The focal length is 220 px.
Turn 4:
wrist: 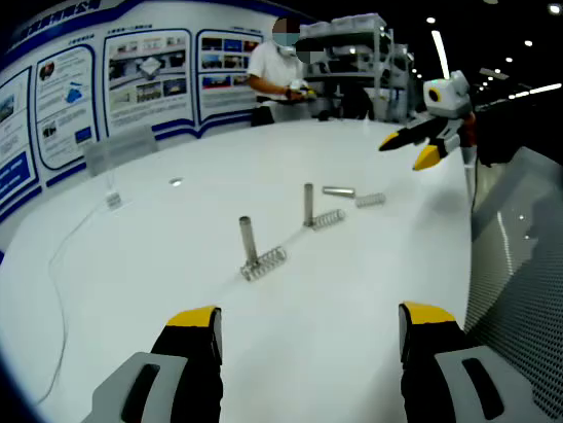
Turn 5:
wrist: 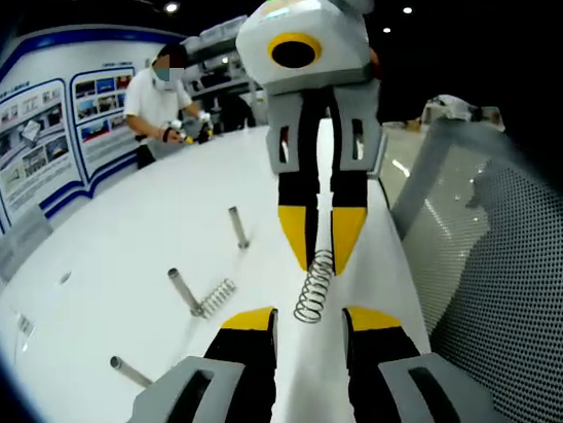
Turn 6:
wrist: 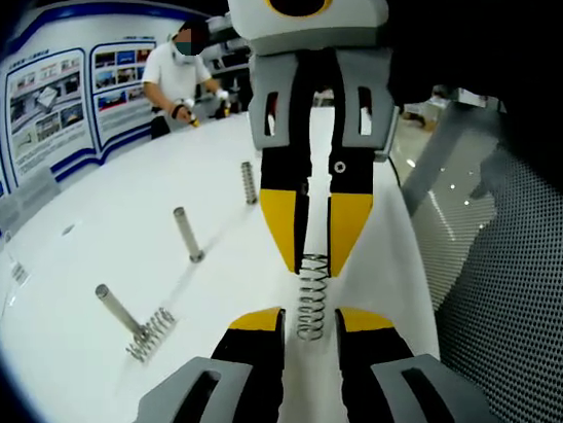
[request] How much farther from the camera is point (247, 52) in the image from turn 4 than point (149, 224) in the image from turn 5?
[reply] 68.2 inches
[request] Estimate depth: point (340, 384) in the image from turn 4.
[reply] 4.5 inches
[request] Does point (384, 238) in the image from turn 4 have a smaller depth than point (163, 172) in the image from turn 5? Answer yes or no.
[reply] Yes
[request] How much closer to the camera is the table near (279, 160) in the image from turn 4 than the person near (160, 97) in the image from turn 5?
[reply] 19.9 inches
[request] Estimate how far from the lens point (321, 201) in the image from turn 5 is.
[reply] 14.7 inches
